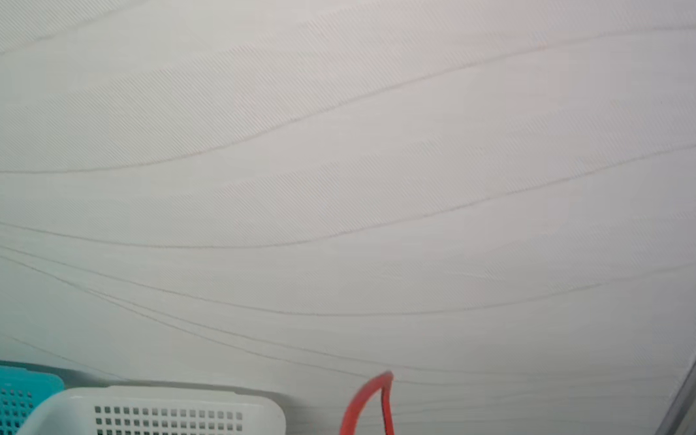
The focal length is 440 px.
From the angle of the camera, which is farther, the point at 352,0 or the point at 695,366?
the point at 695,366

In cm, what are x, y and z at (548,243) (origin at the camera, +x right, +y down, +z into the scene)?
(18.4, 2.5, 40.9)

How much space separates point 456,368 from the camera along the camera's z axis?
1.567 ft

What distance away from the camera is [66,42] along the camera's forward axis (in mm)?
367

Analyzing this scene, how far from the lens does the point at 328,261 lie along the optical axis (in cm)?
43.1

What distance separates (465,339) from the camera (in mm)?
460

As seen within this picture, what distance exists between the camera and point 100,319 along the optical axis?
1.588 ft

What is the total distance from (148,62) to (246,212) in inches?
5.53

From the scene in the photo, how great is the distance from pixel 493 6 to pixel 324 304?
28.5cm

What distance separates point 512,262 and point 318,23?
0.26m

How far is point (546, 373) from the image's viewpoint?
18.59 inches

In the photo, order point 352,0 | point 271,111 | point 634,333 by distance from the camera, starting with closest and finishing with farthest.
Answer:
point 352,0
point 271,111
point 634,333

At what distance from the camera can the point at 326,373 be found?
1.615 ft

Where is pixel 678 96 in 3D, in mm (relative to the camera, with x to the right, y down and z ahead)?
(254, -85, 354)

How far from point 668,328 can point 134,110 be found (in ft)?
1.78

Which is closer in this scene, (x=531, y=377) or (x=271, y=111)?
(x=271, y=111)

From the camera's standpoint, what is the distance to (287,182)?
40.1 centimetres

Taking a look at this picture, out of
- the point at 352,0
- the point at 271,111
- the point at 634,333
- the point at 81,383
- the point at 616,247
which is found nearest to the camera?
the point at 352,0

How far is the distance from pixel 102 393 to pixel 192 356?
0.10 metres

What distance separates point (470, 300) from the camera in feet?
1.44

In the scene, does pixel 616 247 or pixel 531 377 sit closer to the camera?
pixel 616 247

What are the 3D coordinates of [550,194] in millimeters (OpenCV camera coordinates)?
(176, -16, 391)

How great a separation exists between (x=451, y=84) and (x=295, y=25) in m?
0.13
